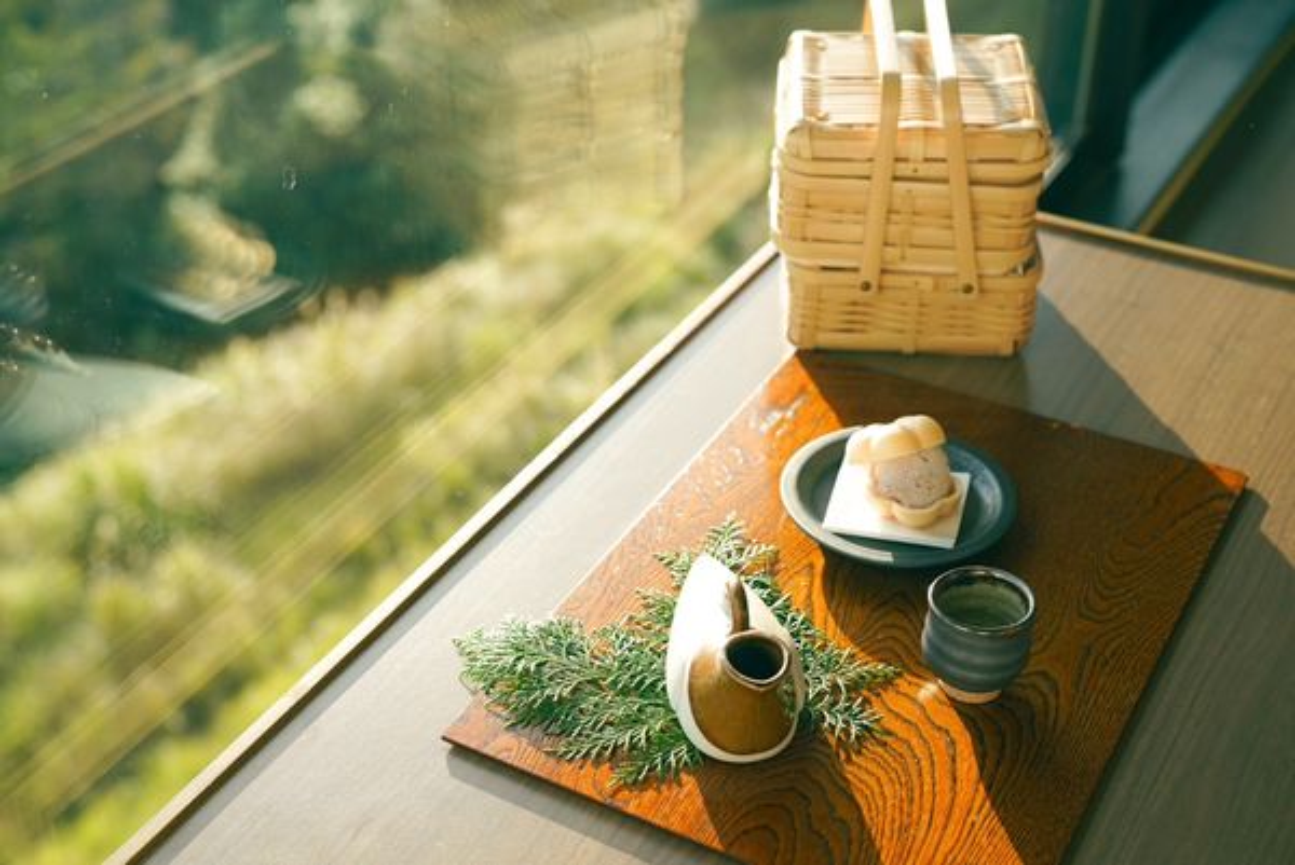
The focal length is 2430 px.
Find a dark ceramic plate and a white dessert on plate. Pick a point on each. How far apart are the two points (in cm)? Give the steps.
Dark ceramic plate: pixel (870, 551), depth ≈ 148.3 cm
White dessert on plate: pixel (907, 469), depth ≈ 148.1 cm
Gap across the image ≈ 5.5 cm
Depth gap = 148.3 - 148.1 = 0.2 cm
Total distance = √(gap across the image² + depth gap²) = √(5.5² + 0.2²) = 5.5 cm
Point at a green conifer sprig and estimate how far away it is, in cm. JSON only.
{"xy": [629, 674], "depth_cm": 141.5}
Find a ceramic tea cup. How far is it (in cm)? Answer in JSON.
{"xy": [976, 630], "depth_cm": 134.6}
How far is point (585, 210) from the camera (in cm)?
193.2
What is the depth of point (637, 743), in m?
1.379
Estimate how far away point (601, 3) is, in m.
1.823
